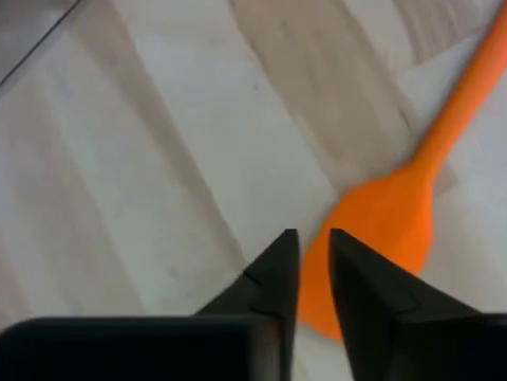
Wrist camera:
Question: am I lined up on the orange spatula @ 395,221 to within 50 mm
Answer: yes

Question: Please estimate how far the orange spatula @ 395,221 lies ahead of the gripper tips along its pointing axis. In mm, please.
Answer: ~19 mm

